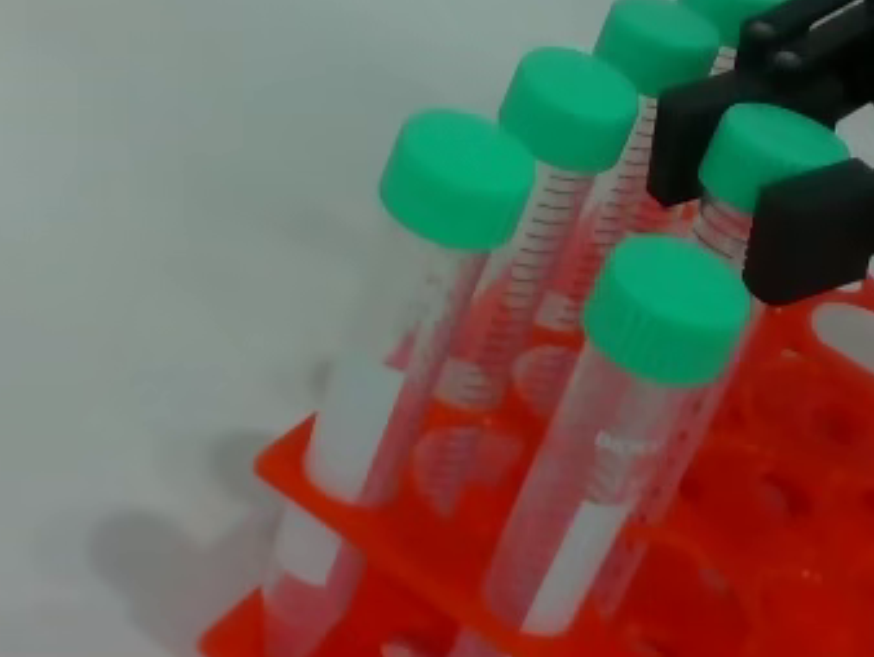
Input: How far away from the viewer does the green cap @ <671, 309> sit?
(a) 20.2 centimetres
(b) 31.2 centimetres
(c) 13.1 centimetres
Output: (a)
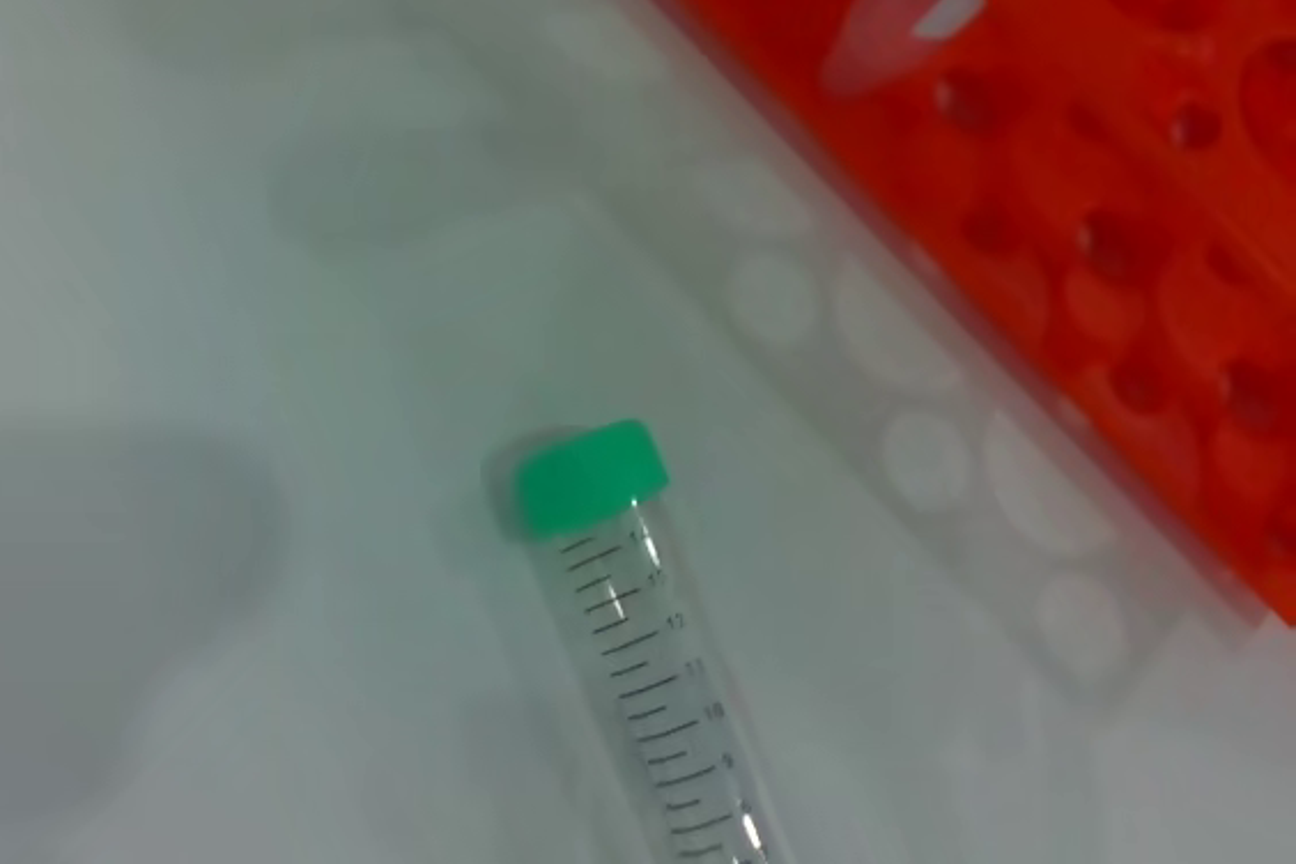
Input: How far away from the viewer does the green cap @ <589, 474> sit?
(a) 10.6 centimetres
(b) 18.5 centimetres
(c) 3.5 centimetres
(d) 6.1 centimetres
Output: (b)
